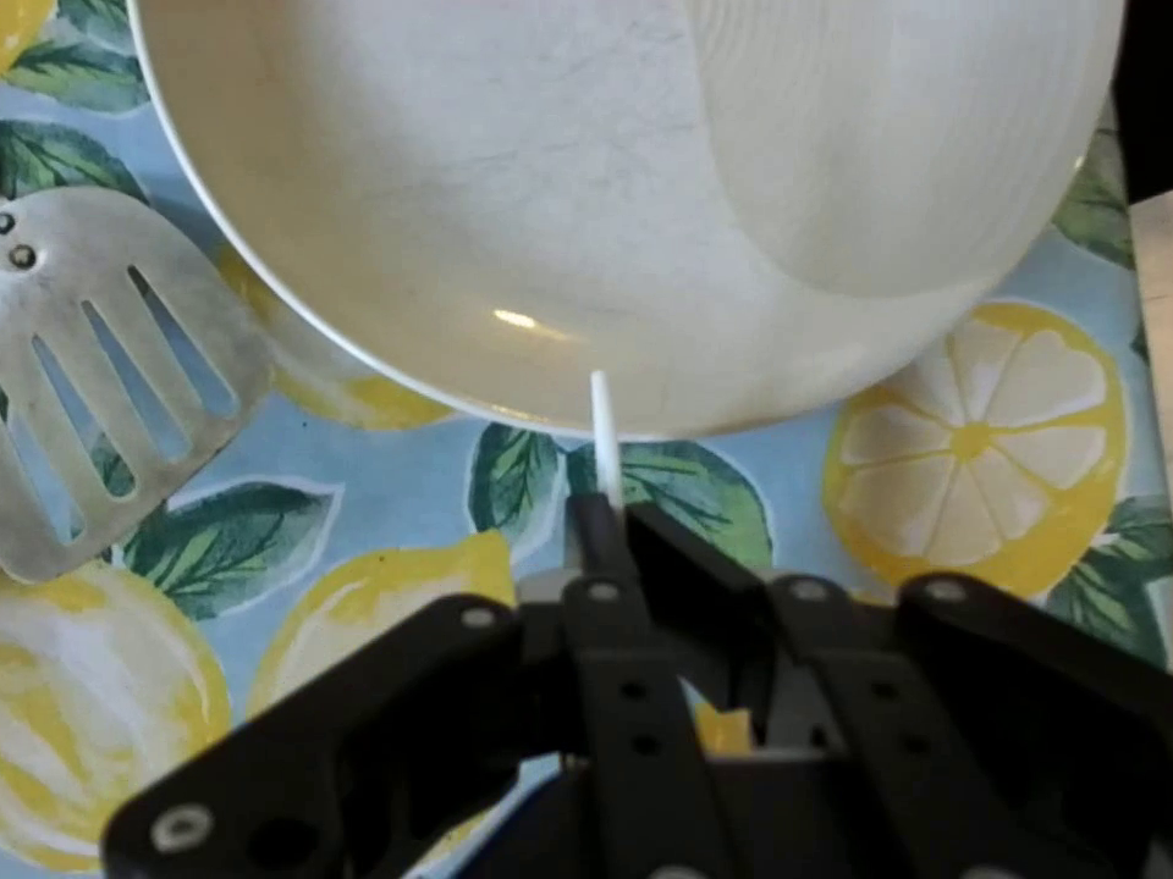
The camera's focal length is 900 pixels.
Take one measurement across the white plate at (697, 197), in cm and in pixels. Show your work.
True size ≈ 18.1 cm
Edge pixels: (216, 218), (1048, 218)
Apparent size = 1048 − 216 = 832 px
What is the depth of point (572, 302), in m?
0.213
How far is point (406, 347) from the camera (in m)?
0.197
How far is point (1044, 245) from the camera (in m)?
0.229
